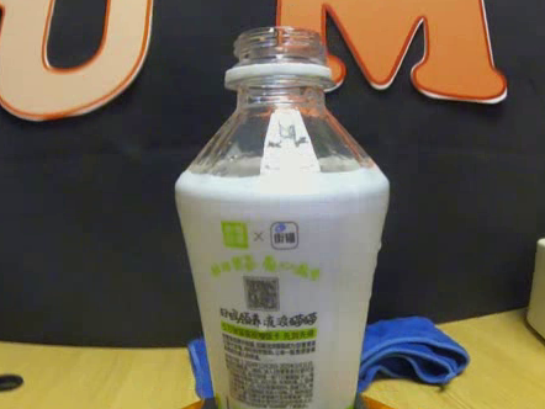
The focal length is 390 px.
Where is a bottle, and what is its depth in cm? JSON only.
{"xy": [282, 187], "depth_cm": 8.7}
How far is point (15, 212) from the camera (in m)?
0.460
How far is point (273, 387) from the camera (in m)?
0.105
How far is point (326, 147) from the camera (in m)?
0.096
